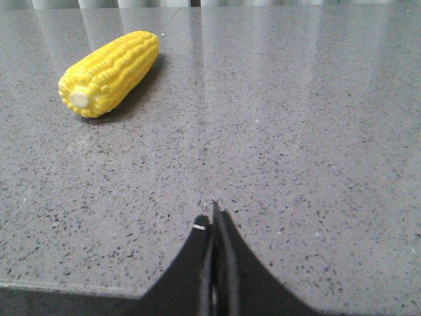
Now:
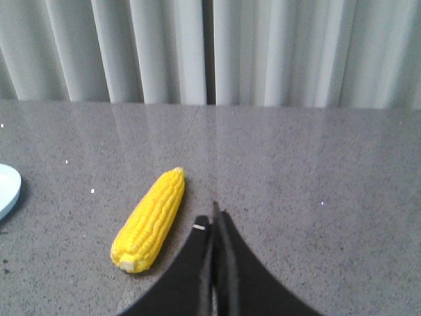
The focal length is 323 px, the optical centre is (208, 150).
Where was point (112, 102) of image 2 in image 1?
[82, 8]
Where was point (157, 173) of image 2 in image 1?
hidden
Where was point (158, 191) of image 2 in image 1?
[124, 39]
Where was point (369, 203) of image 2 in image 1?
[379, 61]
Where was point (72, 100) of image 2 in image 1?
[36, 8]
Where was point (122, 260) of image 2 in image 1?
[72, 93]
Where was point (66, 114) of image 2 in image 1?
[27, 17]
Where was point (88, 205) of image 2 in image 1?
[42, 74]
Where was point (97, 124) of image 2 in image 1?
[61, 22]
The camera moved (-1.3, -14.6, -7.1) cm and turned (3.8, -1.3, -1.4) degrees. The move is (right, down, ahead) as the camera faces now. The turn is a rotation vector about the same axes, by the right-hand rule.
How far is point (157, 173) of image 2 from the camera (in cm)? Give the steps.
In image 1: hidden, so can't triangulate
Estimated depth ~ 53.0 cm
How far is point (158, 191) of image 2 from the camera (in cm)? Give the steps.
In image 1: (124, 39)
Lens distortion: small
With the camera's turn undone = (124, 39) rotated by (-3.8, 1.3, 1.4) degrees = (136, 61)
Shift in y = 61 - 191 = -130 px
Pixels from centre = 61 - 150 = -89 px
Depth = (focal length * move down - pixels from centre * move ahead) / shift = (323 * (-14.6) - (-89) * (-7.1)) / (-130) = (-4715.8 - 631.9) / (-130) = -5347.7 / (-130) = 41.1 cm
